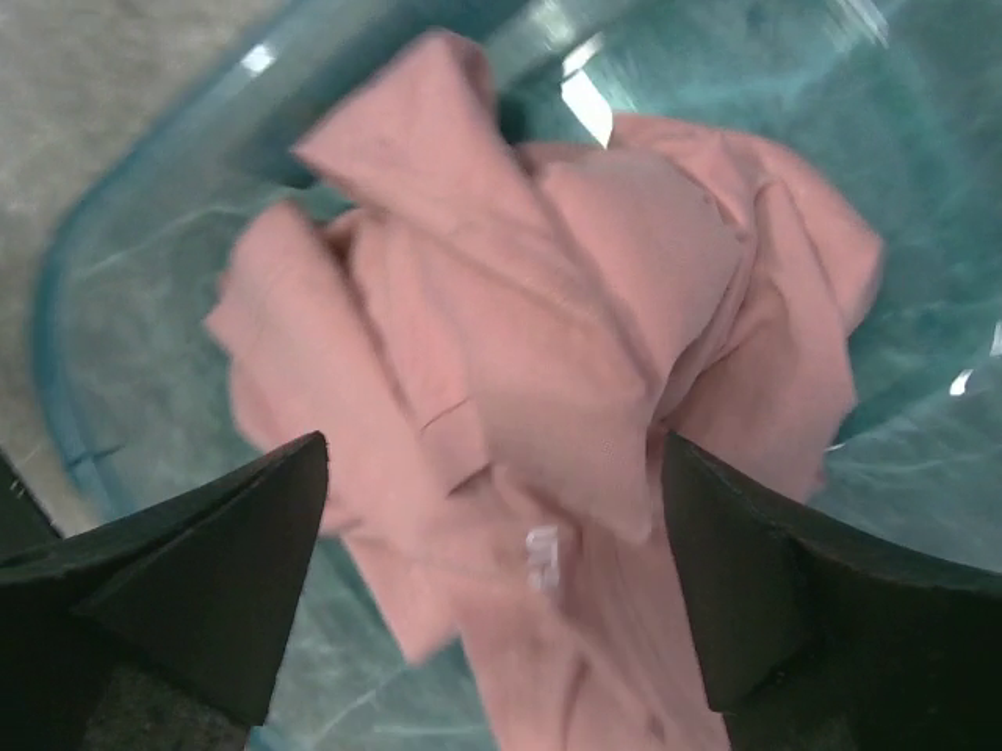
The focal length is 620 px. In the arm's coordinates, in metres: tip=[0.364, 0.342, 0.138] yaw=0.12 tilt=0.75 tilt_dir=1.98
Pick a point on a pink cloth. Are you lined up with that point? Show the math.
Pink cloth: at (495, 337)
Spot straight below the gripper: (517, 424)
Offset right in the picture ≈ -0.007 m
Offset up in the picture ≈ 0.024 m
Picture right, in the arm's axes = (cos(yaw), sin(yaw)) = (cos(0.12), sin(0.12)) = (0.993, 0.120)
Picture up, in the arm's axes = (-sin(yaw), cos(yaw)) = (-0.120, 0.993)
Move = offset right × picture right + offset up × picture up = -0.007 × (0.993, 0.120) + 0.024 × (-0.120, 0.993) = (-0.010, 0.023) m
Goal = tip + move = (0.364, 0.342) + (-0.010, 0.023) = (0.354, 0.365) m
Length of the move = √((-0.010)² + 0.023²) = 0.025 m
Lined up (within 0.02 m)? 0.025 ≥ 0.02, so no
